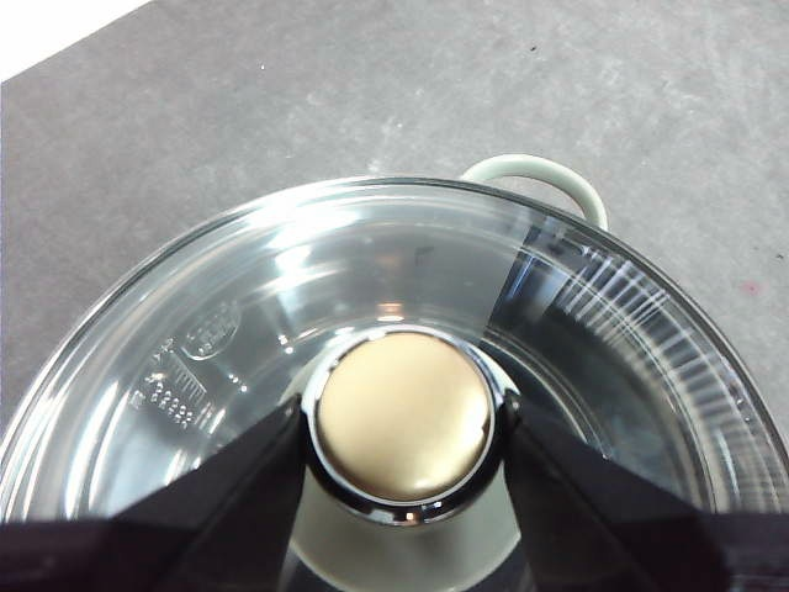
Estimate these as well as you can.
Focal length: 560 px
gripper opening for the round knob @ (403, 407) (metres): 0.03
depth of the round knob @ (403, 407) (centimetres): 11
